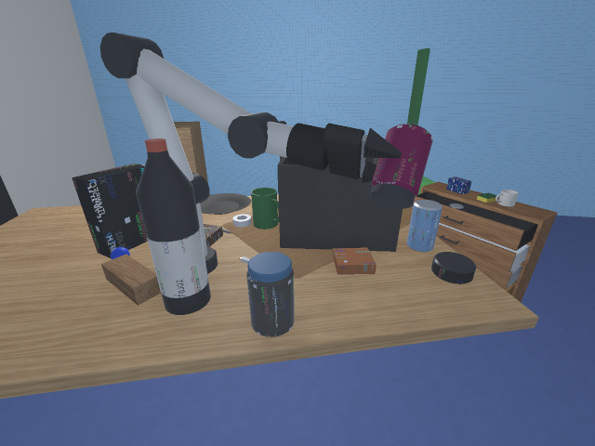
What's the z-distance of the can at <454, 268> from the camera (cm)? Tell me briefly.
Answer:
The camera is separated from the can at <454, 268> by 61.5 centimetres.
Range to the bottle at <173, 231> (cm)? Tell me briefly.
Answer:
The bottle at <173, 231> sits 47.1 centimetres from the camera.
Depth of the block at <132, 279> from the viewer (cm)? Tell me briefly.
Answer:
The depth of the block at <132, 279> is 57.3 centimetres.
